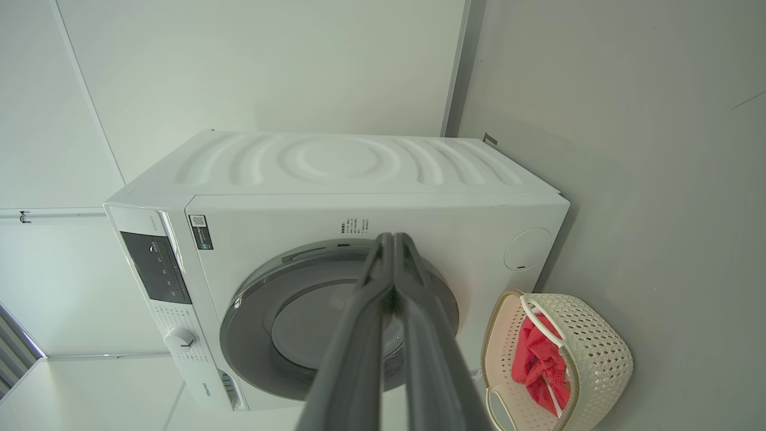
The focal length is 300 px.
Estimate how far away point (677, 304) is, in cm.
38.3
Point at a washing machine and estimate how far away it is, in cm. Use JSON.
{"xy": [248, 220], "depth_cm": 45.8}
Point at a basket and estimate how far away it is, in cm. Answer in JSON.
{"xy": [594, 351], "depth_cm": 43.8}
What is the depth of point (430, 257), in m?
0.541
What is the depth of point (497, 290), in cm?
60.8
